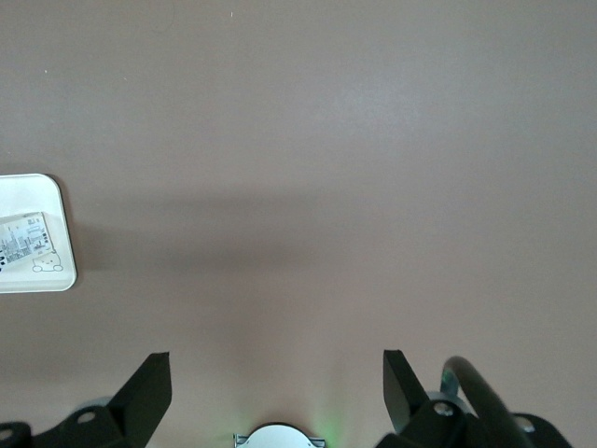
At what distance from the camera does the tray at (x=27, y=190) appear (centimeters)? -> It's about 63.3cm away.
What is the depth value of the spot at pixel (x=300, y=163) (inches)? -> It's 23.8in away.
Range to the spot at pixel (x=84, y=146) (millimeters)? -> The camera is 617mm from the spot at pixel (x=84, y=146).
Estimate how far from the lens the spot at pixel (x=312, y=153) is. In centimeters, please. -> Maybe 60.0cm.
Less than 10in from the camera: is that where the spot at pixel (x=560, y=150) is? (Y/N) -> N
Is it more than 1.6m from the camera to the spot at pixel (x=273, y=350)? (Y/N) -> N
